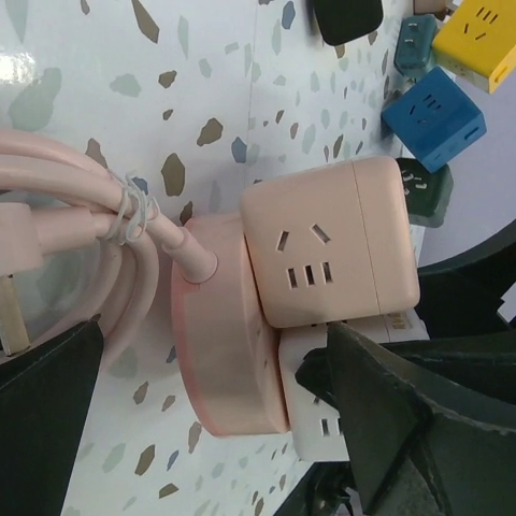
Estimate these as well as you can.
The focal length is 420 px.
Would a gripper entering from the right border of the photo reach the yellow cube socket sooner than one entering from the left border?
yes
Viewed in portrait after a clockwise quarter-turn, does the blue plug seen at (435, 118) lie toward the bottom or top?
bottom
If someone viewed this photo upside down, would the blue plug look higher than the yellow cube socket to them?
yes
